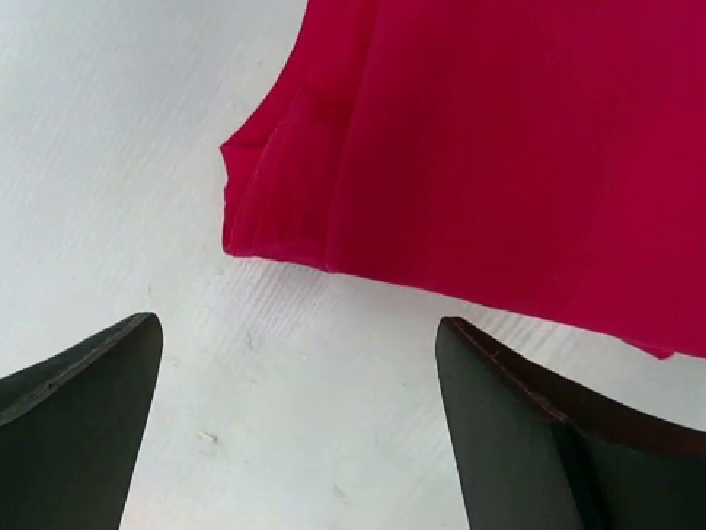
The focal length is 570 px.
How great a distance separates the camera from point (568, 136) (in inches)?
9.11

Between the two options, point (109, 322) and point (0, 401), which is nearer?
point (0, 401)

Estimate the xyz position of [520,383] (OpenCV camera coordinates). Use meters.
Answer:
(0.028, 0.020, 0.098)

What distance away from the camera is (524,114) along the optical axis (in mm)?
232

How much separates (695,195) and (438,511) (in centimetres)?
19.3

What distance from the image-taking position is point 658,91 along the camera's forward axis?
226 millimetres

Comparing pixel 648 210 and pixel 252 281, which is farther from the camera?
pixel 252 281

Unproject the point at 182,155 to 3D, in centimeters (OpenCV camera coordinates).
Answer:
(-8.2, -5.3, 27.0)

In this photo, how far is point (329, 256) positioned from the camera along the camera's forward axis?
0.803 ft

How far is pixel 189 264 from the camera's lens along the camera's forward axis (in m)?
0.280

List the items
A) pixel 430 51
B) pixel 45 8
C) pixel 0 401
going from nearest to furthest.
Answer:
pixel 0 401 → pixel 430 51 → pixel 45 8

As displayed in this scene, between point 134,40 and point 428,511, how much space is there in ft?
0.911

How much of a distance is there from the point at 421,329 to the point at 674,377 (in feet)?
0.400

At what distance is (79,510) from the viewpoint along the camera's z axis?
100 millimetres

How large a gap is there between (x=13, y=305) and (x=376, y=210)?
20.2 centimetres

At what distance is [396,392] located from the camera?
0.945 feet

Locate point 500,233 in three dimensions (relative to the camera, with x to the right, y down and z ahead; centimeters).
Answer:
(6.0, -1.3, 23.7)

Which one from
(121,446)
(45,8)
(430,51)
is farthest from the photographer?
(45,8)

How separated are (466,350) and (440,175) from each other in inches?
4.93

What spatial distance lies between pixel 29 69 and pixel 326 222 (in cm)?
16.7

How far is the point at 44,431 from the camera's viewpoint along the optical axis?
0.087 metres

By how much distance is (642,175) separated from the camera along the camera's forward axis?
9.13 inches

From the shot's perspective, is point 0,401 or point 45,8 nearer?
point 0,401
